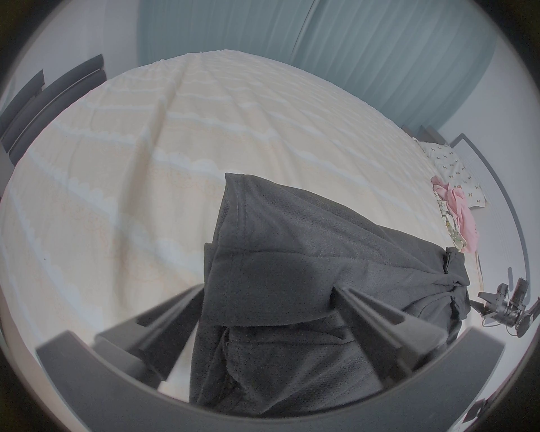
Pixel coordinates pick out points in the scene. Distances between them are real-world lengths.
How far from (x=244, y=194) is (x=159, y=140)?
118 millimetres

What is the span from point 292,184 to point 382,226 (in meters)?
0.13

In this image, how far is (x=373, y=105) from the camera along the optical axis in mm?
958

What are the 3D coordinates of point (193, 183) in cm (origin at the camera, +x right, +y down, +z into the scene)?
(-6.2, -2.7, 11.2)

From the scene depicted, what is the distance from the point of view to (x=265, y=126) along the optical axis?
17.6 centimetres

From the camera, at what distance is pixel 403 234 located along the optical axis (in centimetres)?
15.9

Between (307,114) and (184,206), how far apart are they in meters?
0.27

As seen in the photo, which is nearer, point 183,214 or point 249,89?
point 183,214

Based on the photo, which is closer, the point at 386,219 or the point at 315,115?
the point at 386,219

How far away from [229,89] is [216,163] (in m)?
0.21

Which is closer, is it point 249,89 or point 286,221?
point 286,221

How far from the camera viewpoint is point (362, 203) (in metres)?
0.16

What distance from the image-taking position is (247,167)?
0.13 metres

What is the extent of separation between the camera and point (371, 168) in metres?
0.22

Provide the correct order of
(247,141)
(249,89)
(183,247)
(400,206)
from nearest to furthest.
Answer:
(183,247)
(247,141)
(400,206)
(249,89)

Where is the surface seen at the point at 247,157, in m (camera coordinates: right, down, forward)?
(-0.021, -0.059, 0.141)

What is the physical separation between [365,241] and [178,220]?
16.4cm

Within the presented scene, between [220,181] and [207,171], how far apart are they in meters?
0.02

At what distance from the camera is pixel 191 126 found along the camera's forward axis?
0.14 meters

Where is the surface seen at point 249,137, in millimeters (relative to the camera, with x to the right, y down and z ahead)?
(-22, -91, 157)

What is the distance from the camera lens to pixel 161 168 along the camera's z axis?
10.9 cm

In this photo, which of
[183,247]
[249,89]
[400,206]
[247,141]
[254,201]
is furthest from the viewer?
[249,89]

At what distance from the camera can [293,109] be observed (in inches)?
9.31
